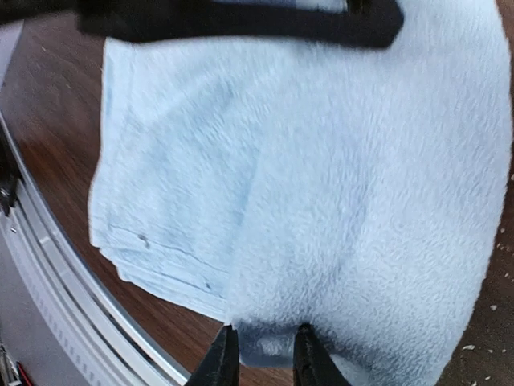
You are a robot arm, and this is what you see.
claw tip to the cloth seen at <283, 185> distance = 5.7 cm
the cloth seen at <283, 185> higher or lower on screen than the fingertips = higher
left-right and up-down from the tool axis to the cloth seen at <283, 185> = right by 0.6 cm, then up by 5.3 cm
